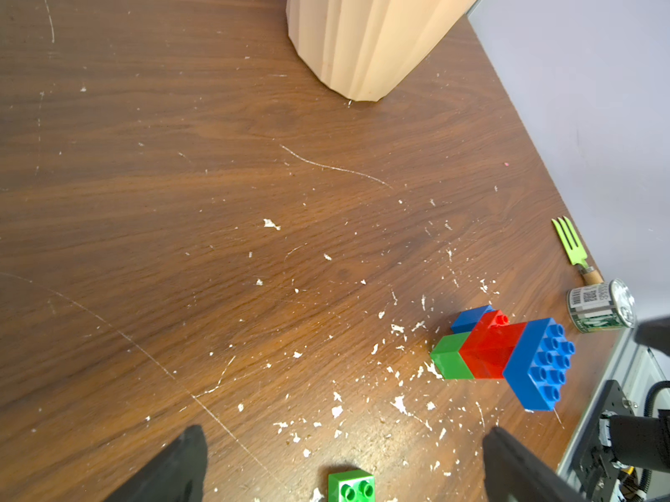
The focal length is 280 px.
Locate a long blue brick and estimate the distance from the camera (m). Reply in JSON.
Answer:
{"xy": [542, 362], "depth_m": 0.197}

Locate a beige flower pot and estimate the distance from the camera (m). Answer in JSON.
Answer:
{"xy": [366, 47], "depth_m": 0.297}

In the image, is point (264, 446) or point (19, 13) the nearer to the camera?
point (264, 446)

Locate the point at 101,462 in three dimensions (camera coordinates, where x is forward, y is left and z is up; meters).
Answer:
(0.162, 0.137, -0.116)

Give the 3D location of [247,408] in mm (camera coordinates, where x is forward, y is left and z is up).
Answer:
(204, 64, -109)

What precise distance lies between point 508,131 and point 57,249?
69.2 centimetres

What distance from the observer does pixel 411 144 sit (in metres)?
0.40

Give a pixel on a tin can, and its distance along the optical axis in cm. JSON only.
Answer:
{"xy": [601, 306], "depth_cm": 42.4}

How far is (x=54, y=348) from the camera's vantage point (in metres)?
0.17

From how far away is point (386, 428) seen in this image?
0.815 feet

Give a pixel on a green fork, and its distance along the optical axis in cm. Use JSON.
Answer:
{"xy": [570, 244], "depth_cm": 53.6}

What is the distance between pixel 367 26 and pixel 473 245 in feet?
0.92

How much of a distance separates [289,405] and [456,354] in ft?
0.54

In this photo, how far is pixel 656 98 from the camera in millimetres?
471

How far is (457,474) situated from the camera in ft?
0.87

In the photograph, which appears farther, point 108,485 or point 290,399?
point 290,399

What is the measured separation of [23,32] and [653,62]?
31.44 inches

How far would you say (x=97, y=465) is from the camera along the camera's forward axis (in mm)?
161

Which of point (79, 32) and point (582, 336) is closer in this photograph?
point (79, 32)

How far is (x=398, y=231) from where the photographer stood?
1.102 feet

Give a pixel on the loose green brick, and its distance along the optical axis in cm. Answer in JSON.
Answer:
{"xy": [351, 485], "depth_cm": 20.2}

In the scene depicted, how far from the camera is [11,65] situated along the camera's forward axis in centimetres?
21.3
